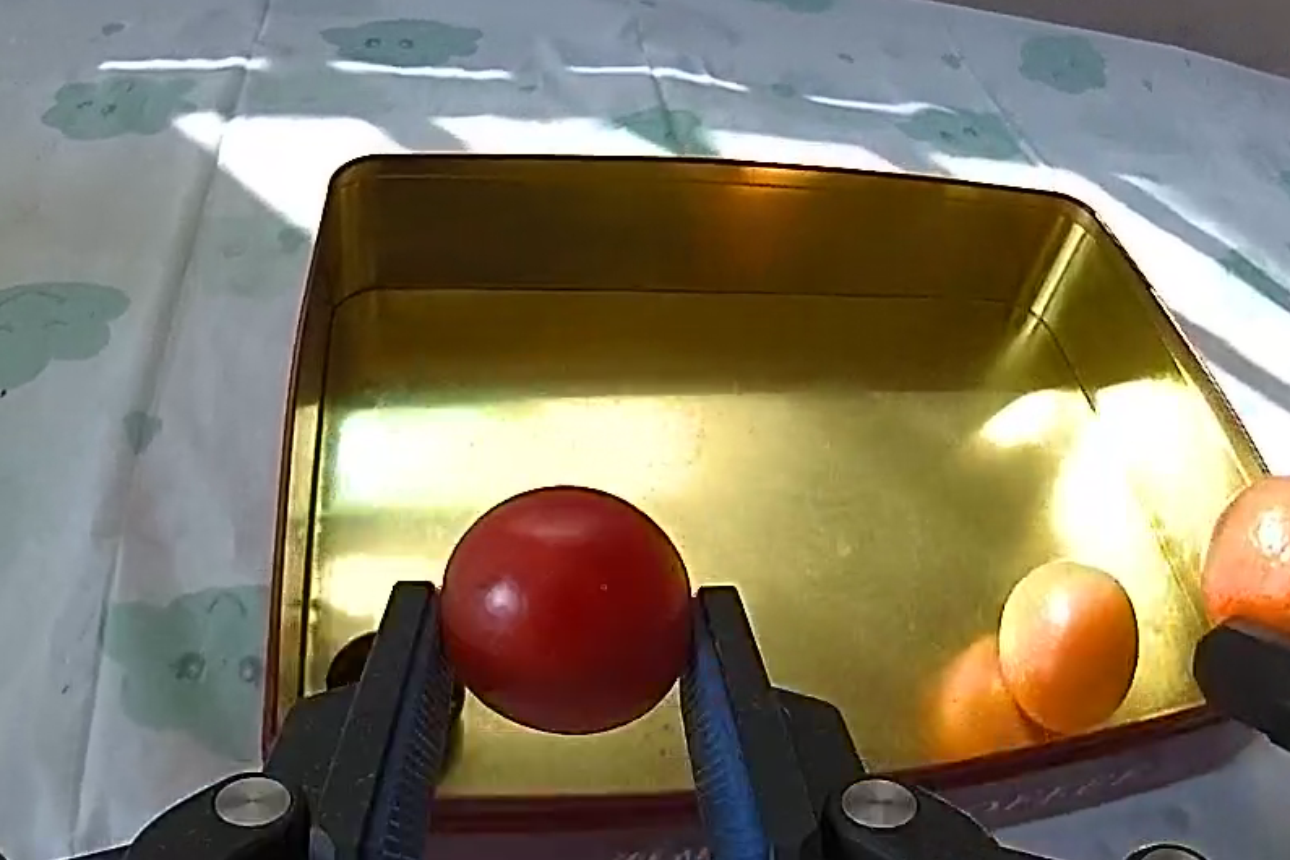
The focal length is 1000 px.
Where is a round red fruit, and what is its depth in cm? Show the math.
Pixel: (565, 586)
Opposite edges: (440, 610), (692, 610)
Apparent size = 692 - 440 = 252 px
Physical size ≈ 2.8 cm
Distance = focal length · physical size / apparent size = 1000 · 2.8 / 252 = 11.1 cm
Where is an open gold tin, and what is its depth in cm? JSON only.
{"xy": [719, 375], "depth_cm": 28.5}
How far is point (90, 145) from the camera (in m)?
0.339
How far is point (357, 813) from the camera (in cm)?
7.6
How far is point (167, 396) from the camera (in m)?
0.258
